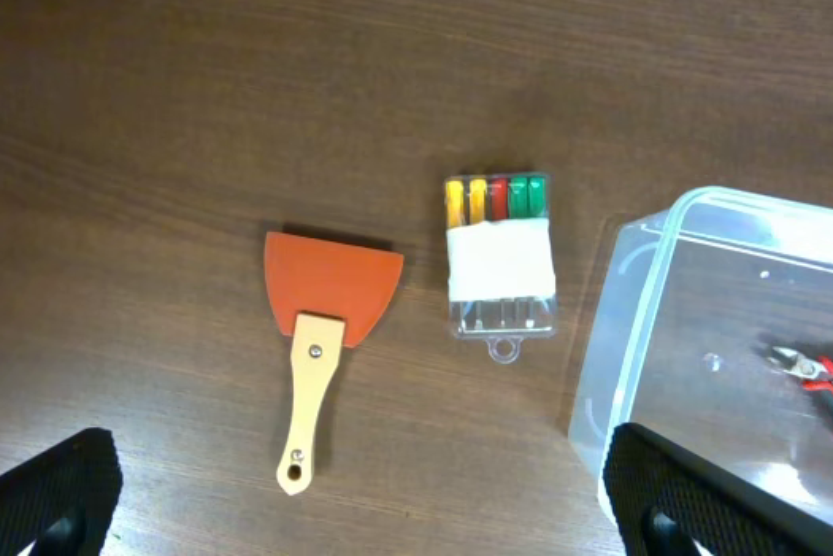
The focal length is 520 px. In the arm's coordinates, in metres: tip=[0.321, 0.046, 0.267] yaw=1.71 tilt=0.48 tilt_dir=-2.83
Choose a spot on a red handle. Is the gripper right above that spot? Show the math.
Red handle: pixel (814, 386)
Where the gripper would land: (398, 323)
Error right in the picture ≈ 0.285 m
Error up in the picture ≈ -0.037 m
Picture right, in the arm's axes = (cos(yaw), sin(yaw)) = (cos(1.71), sin(1.71)) = (-0.139, 0.990)
Picture up, in the arm's axes = (-sin(yaw), cos(yaw)) = (-0.990, -0.139)
Move = error right × picture right + error up × picture up = 0.285 × (-0.139, 0.990) + (-0.037) × (-0.990, -0.139) = (-0.003, 0.287) m
Target = tip + move = (0.321, 0.046) + (-0.003, 0.287) = (0.318, 0.333) m
Length of the move = √((-0.003)² + 0.287²) = 0.287 m
Lined up (within 0.02 m)? 0.287 ≥ 0.02, so no
